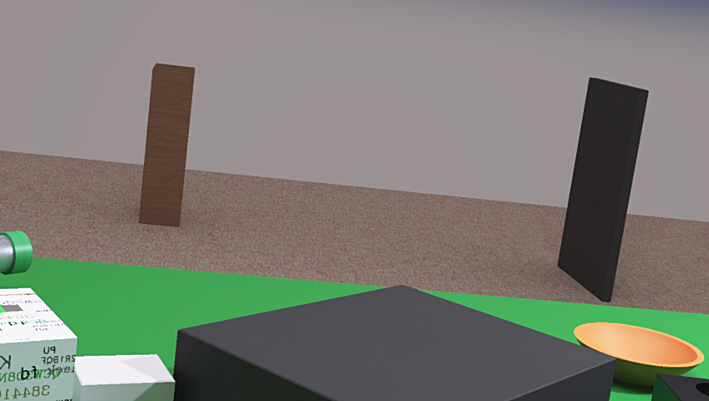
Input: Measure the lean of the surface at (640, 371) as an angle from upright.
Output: ~43 deg
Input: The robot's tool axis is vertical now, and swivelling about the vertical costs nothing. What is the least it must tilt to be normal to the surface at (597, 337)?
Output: ~47 deg
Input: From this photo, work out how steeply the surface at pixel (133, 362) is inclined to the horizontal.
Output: ~0 deg
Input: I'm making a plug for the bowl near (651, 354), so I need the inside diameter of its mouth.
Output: ~8.3 cm
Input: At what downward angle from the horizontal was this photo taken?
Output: ~11 deg
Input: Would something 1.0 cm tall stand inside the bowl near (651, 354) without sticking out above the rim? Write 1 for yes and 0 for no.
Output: 1
